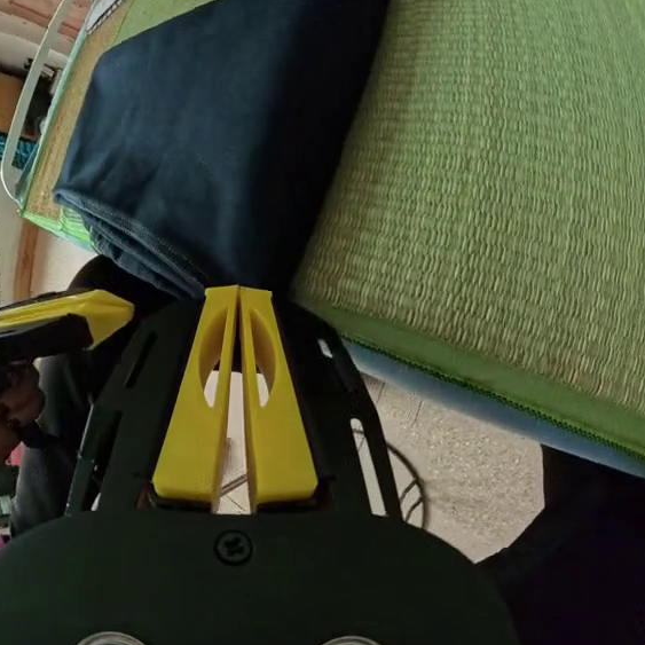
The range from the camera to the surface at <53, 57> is 1195 millimeters.
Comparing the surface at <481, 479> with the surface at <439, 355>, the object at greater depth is the surface at <481, 479>.
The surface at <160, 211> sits 270 millimeters from the camera.
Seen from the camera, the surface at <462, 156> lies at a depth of 197 millimeters.
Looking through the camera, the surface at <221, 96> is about 243 millimeters away.
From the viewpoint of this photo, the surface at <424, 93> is 208 millimeters away.
